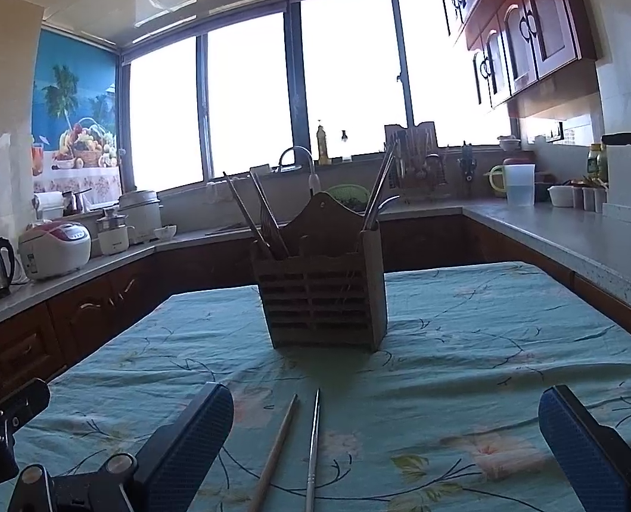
How far is the spot near (311, 490) from where the picture was taken in cm?

About 20.9cm from the camera.

Pick the farther one: the utensil holder near (321, 281) or the wrinkled tablecloth near (496, 365).

The utensil holder is deeper.

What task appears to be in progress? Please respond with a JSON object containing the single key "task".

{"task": "placing chopsticks into or taking them out of a holder"}

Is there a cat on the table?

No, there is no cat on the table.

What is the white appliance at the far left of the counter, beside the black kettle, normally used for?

Cooking rice

